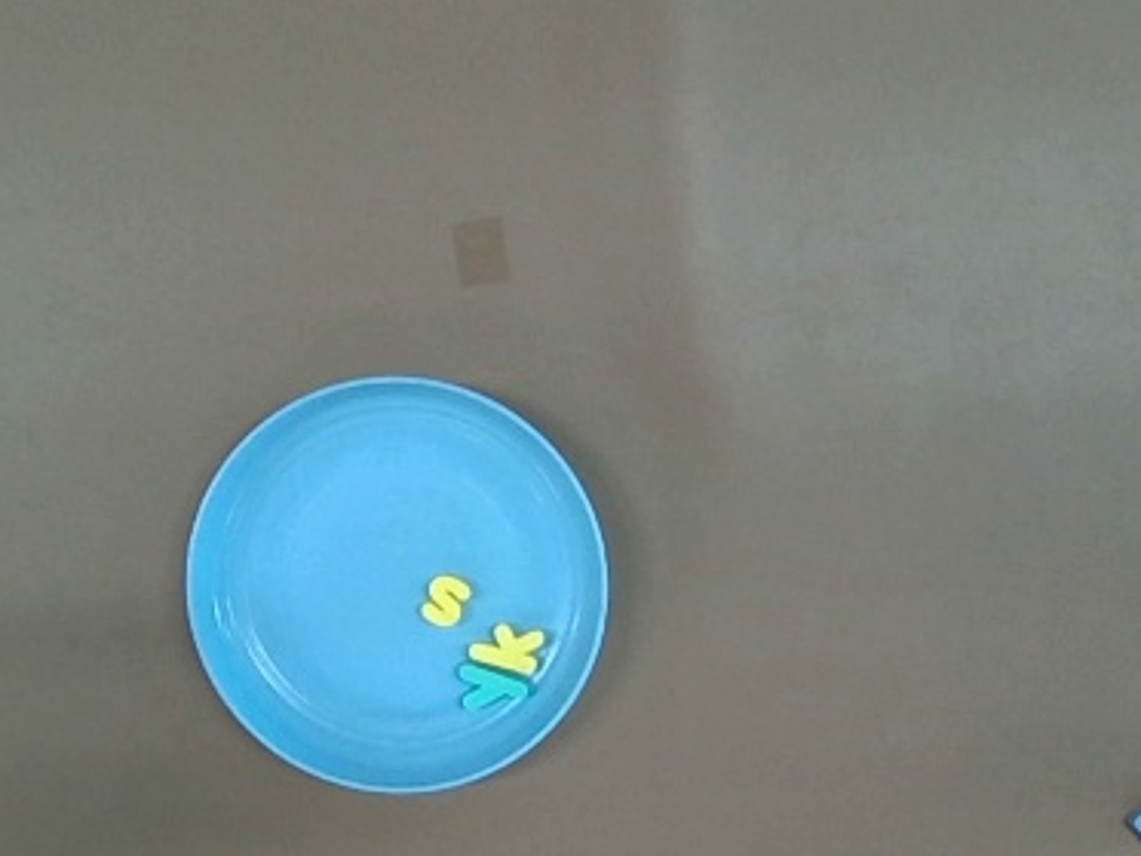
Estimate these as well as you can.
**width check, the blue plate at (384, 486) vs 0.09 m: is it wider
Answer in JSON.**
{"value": true}

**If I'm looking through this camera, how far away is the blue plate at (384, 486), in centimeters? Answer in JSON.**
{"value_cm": 57.0}

